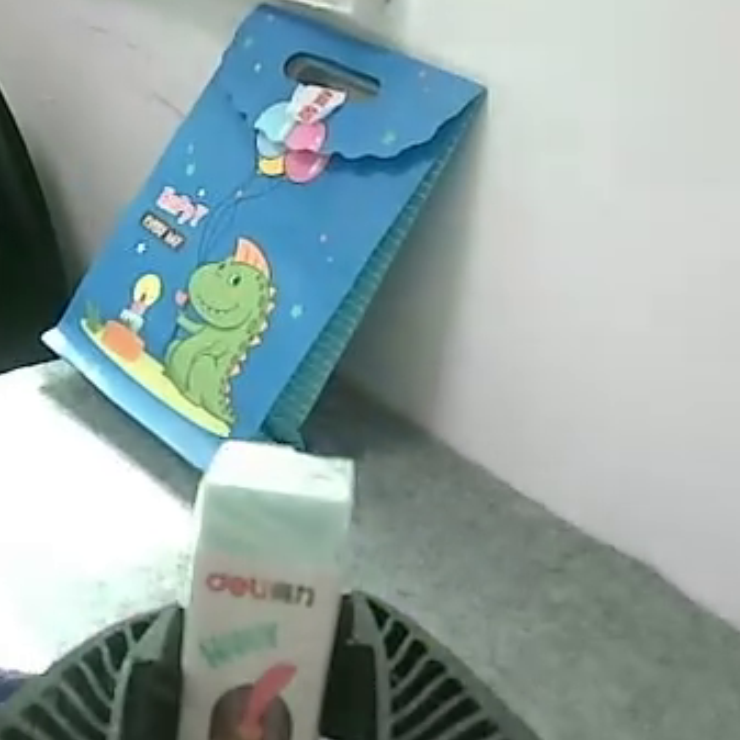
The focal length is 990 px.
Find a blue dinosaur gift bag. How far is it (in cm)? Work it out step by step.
Location: (258, 236)
Opposite edges: (145, 429), (385, 46)
Apparent size = sqrt((385 - 145)**2 + (429 - 46)**2) = 452 px
True size ~ 27.1 cm
Distance from the camera = focal length * true size / apparent size = 990 * 27.1 / 452 = 59.4 cm
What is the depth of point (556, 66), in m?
0.514
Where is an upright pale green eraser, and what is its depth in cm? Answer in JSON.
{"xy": [249, 721], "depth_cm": 12.1}
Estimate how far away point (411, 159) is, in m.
0.574
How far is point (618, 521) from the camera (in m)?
0.568
